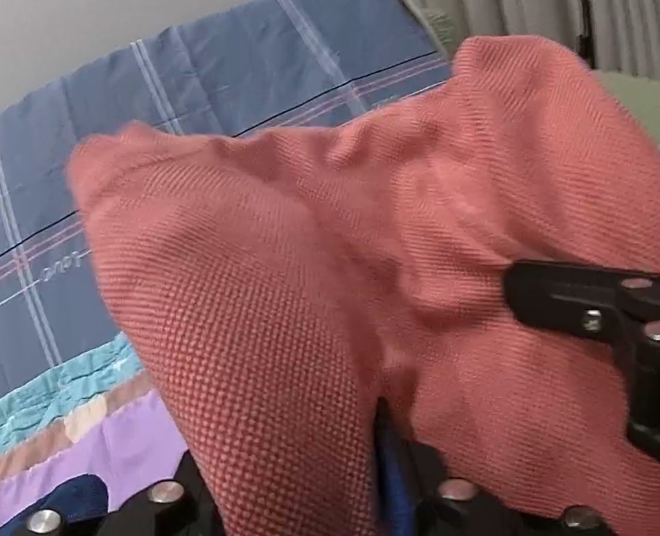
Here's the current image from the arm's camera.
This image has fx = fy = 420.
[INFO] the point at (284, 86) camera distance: 0.711m
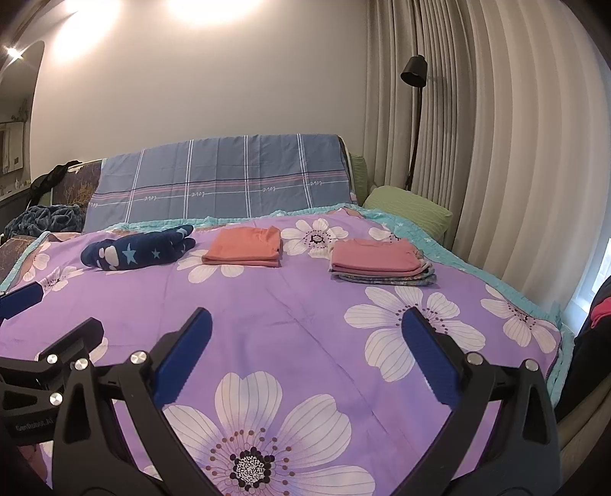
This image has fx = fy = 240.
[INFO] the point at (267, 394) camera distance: 0.241m
